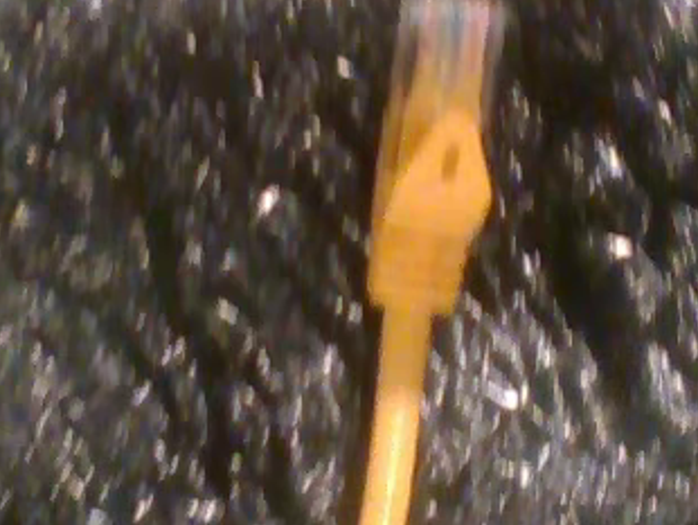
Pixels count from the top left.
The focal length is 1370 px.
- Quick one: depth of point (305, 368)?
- 18.6 centimetres
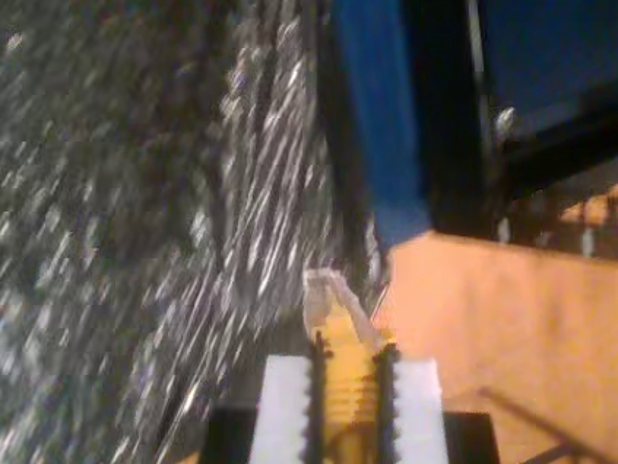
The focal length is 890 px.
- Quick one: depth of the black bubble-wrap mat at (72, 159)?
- 28.0 centimetres
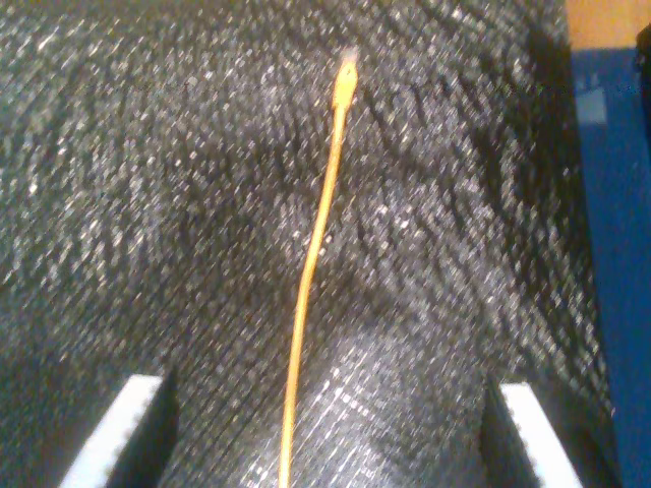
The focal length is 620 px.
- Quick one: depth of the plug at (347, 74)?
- 39.5 centimetres
